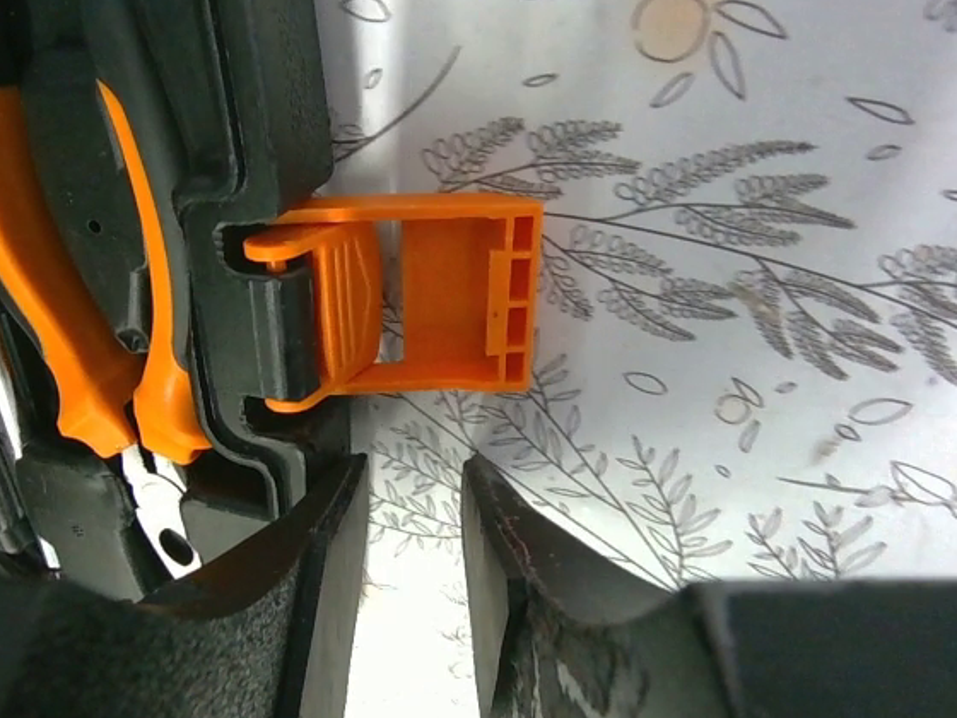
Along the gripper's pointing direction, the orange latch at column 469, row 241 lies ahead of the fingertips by 17mm.
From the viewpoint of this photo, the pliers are 128mm away.
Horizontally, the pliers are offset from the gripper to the left.
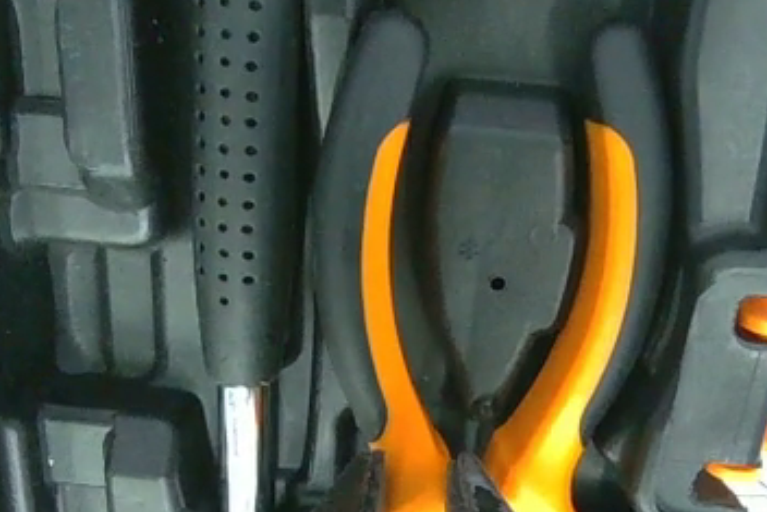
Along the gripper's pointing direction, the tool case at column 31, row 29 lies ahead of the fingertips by 43mm.
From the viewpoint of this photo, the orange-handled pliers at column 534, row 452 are 141mm away.
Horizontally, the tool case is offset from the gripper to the left.
